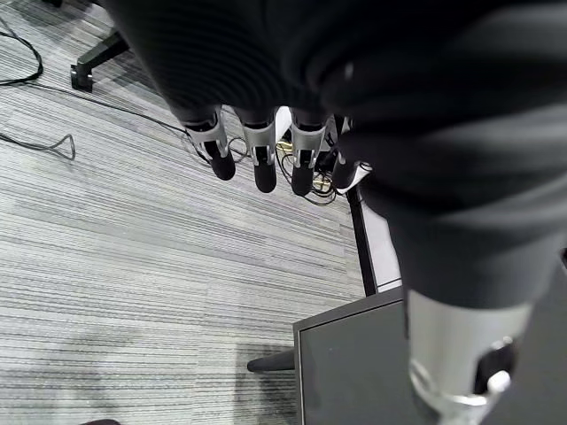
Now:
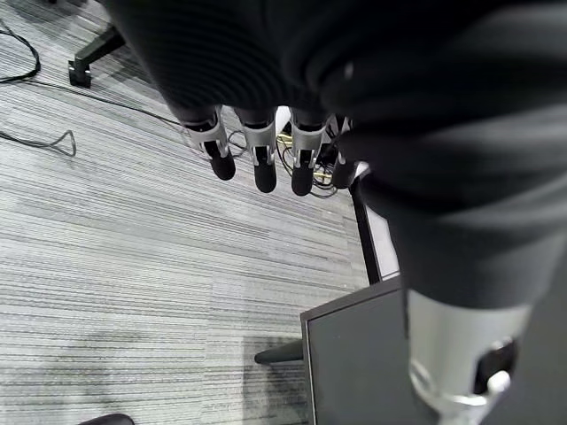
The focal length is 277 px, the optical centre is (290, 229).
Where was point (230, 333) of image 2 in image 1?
[224, 340]
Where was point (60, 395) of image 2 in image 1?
[50, 399]
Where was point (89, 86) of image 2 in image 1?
[90, 90]
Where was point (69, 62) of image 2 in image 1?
[71, 66]
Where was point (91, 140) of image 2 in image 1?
[91, 143]
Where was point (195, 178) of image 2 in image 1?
[194, 183]
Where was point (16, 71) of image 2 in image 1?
[18, 73]
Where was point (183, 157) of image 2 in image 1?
[183, 162]
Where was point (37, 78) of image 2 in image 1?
[39, 81]
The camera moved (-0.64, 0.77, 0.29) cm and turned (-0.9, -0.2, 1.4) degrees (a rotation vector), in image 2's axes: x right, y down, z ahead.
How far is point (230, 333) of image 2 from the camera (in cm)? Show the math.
Match in image 1: (224, 340)
Lens distortion: small
Corrected for the turn = (224, 340) rotated by (0.9, 0.2, -1.4) degrees = (228, 336)
Parallax in y = 336 − 333 = 3 px, too small to triangulate
Depth ≈ 61.0 cm
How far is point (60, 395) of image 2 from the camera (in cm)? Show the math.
Match in image 1: (50, 399)
Lens distortion: small
Corrected for the turn = (50, 399) rotated by (0.9, 0.2, -1.4) degrees = (58, 398)
Parallax in y = 398 − 395 = 3 px, too small to triangulate
Depth ≈ 42.9 cm
